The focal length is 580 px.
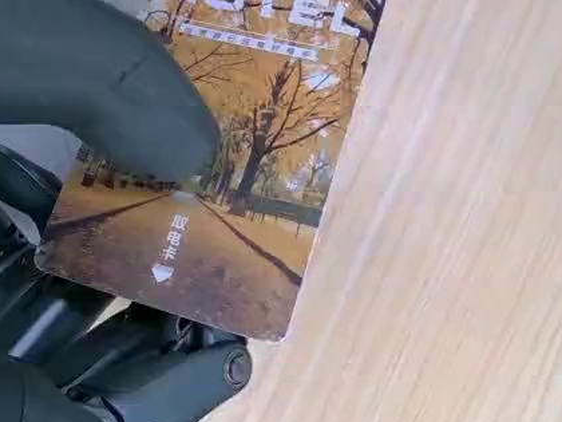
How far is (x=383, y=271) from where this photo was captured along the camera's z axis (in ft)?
0.787

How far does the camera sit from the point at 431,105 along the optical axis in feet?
0.814

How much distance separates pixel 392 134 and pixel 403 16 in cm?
4.7

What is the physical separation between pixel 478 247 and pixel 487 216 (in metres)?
0.014

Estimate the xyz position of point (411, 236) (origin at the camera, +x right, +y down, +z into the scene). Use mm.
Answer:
(52, 11, 245)

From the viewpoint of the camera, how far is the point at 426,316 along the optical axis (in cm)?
24.7

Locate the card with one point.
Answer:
(224, 141)

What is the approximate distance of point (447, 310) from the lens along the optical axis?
25.1 centimetres

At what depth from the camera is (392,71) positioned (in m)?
0.242

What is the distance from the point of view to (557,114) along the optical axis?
0.271 meters

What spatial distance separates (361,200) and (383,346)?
6.0cm

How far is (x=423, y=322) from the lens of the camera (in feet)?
0.810

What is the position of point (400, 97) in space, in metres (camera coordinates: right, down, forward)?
(0.047, -0.045, 0.243)

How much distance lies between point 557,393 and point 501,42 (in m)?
0.156

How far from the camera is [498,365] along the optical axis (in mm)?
260
